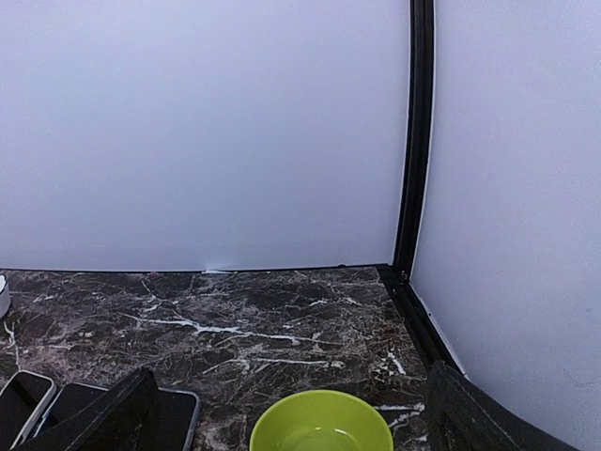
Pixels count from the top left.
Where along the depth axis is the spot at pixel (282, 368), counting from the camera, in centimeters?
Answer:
Somewhere near 35.3 centimeters.
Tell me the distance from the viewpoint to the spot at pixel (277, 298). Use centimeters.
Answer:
Depth: 48.0 centimeters.
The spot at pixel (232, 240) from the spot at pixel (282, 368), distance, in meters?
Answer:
About 0.272 meters apart.
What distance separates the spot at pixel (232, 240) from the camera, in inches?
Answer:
Maybe 22.2 inches.
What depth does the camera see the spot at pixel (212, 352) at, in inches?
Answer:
Close to 14.7 inches.
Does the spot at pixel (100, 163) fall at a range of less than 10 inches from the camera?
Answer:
nope
